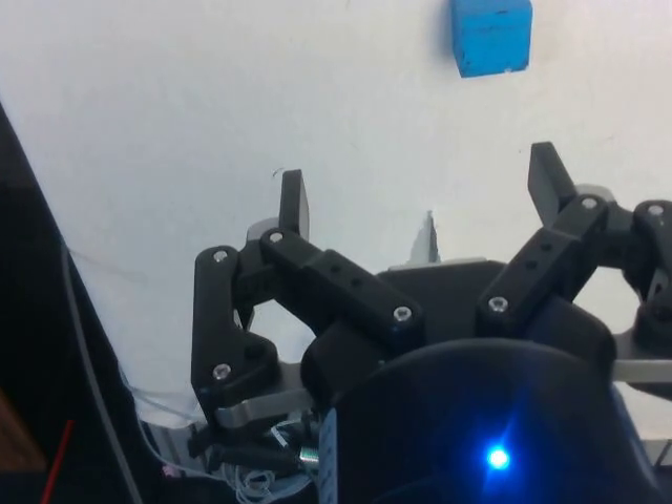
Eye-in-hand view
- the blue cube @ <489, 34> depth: 459 mm
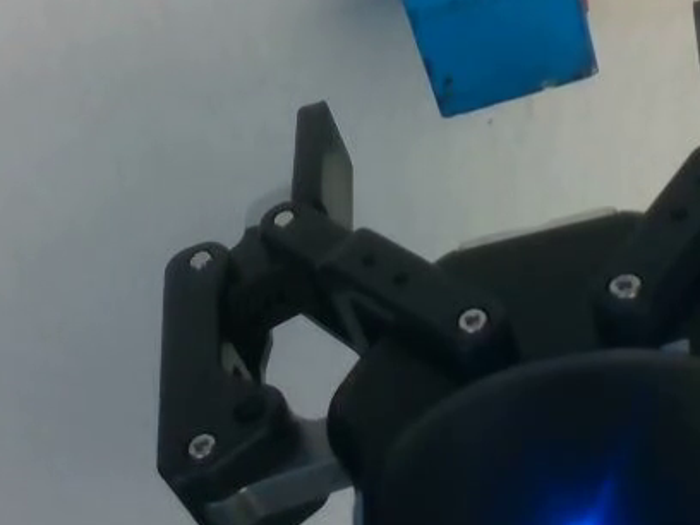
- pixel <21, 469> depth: 556 mm
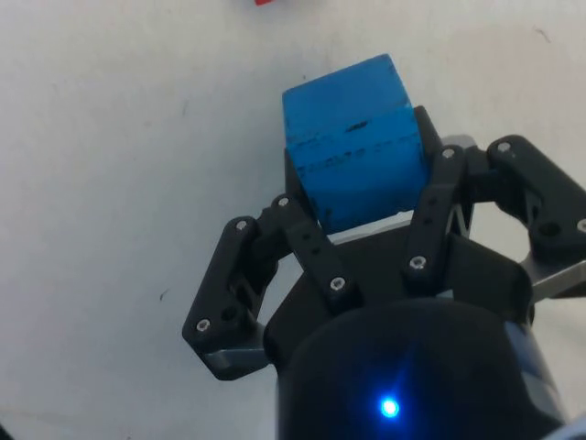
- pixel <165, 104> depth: 370 mm
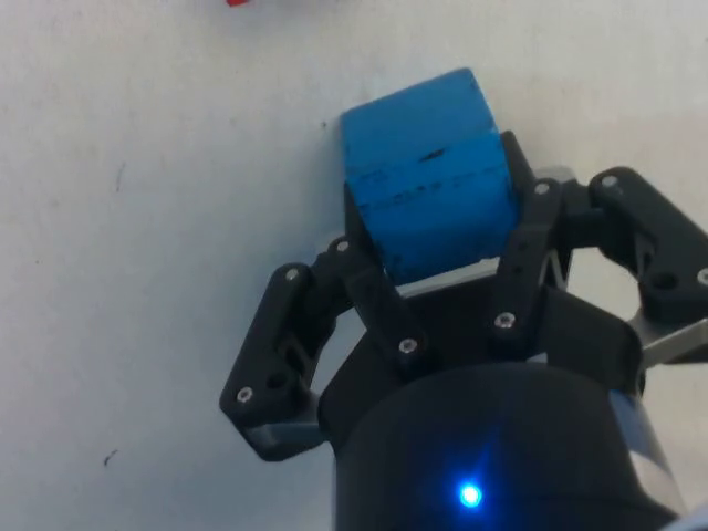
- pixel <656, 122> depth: 263 mm
